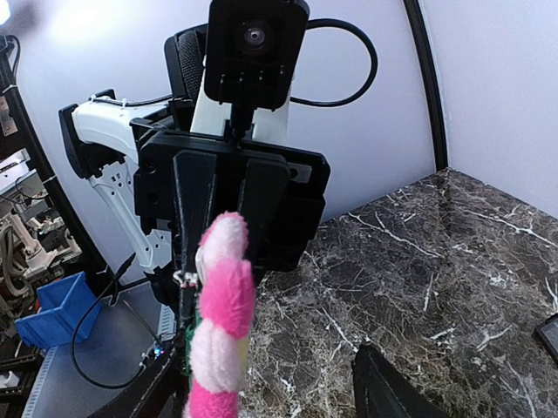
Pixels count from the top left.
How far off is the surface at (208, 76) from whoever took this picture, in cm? It's about 11.1 centimeters away.
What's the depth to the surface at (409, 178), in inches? I'd say 31.9 inches.
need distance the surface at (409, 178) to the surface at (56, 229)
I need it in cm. It comes to 133.1 centimeters.
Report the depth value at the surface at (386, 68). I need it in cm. Estimated at 68.1 centimeters.
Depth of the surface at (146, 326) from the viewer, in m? 0.583 meters from the camera.
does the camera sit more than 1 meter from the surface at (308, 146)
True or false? false
